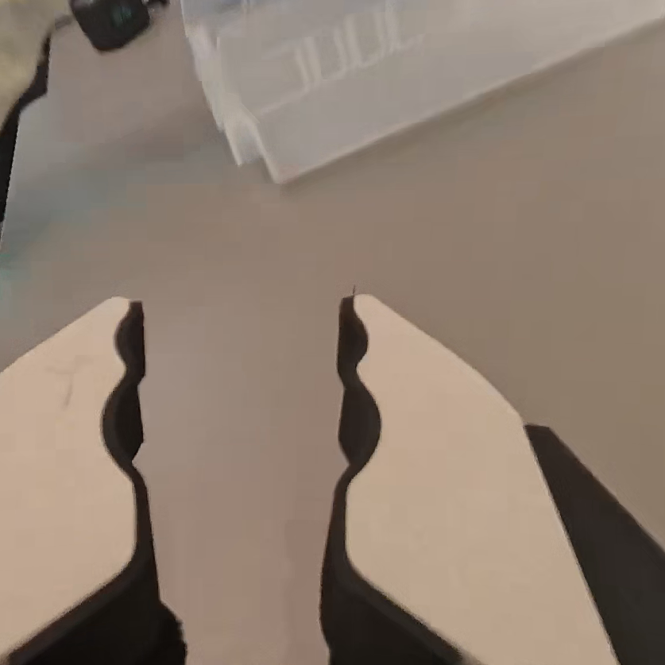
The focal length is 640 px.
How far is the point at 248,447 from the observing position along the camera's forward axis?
0.274 metres

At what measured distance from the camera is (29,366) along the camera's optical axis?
0.318ft

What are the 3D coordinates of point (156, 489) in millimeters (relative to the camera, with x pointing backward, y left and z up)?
(-270, 79, -68)

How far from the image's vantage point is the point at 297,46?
352 millimetres

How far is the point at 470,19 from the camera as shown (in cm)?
37.7

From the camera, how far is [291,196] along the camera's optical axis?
0.404m

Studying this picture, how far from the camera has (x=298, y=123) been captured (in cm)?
38.7

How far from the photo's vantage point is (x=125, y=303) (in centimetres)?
11.6

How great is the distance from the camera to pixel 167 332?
34.3cm

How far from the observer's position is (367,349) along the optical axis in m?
0.110
